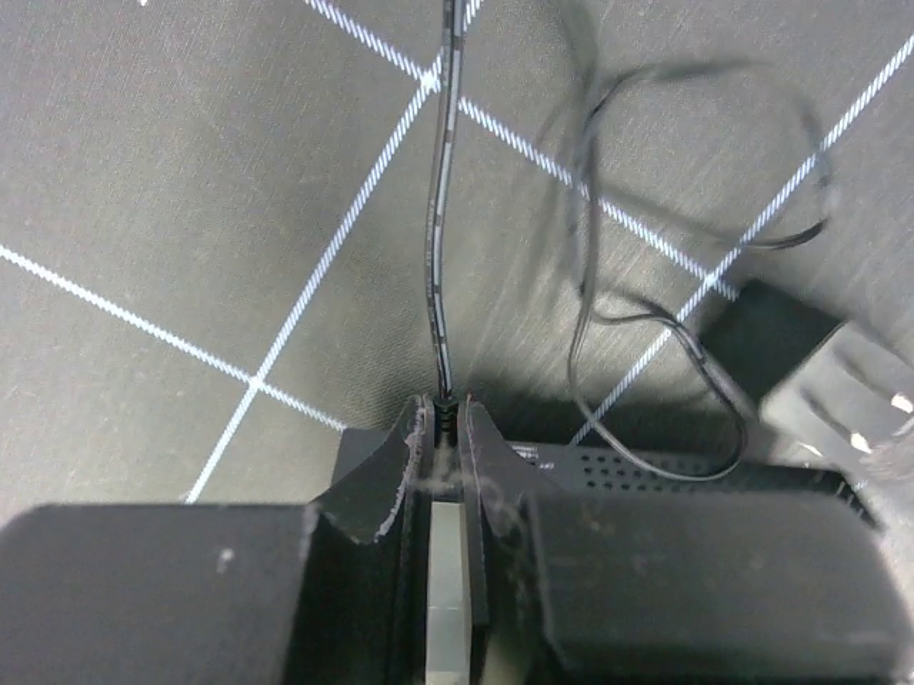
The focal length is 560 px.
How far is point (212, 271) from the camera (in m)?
0.170
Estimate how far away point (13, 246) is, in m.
0.165
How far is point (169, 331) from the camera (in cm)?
17.7
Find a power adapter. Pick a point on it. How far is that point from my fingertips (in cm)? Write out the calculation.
Where the fingertips would meet: pixel (445, 414), depth ≈ 14.9 cm
Power adapter: pixel (820, 378), depth ≈ 14.1 cm
Ahead = object depth − fingertip depth = 14.1 − 14.9 = -0.8 cm
Right of the fingertips ≈ 9.5 cm
Down from the fingertips ≈ -1.0 cm
Total distance = √(ahead² + right² + down²) = √((-0.8)² + 9.5² + (-1.0)²) = 9.6 cm
